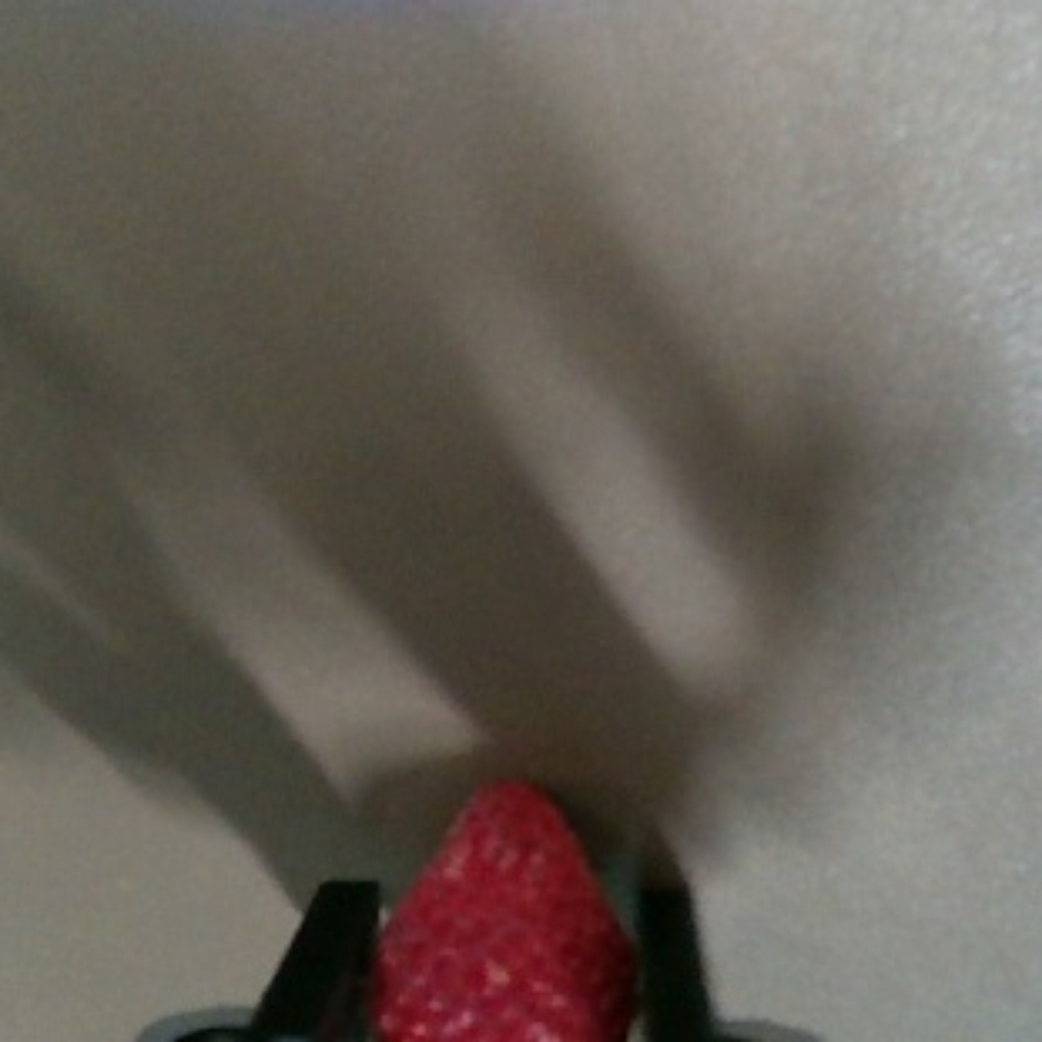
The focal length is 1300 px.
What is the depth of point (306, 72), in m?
0.10
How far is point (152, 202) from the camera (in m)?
0.11
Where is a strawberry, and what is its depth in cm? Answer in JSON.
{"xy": [504, 969], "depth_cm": 13.5}
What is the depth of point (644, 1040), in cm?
12.8
